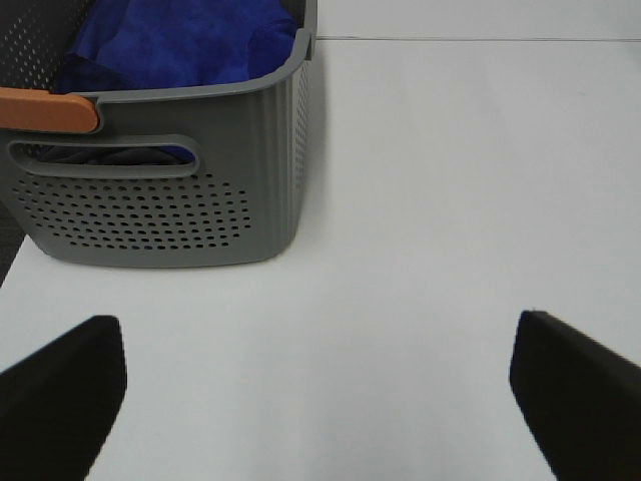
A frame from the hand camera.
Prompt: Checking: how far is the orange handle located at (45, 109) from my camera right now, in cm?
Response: 28.2cm

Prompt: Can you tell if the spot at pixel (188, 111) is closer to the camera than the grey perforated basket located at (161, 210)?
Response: yes

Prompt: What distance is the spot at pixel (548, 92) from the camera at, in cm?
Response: 60.8cm

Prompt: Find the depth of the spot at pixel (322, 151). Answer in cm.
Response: 52.9cm

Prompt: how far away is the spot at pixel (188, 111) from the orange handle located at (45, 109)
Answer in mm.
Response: 78mm

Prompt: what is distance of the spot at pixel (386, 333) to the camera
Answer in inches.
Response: 15.3in

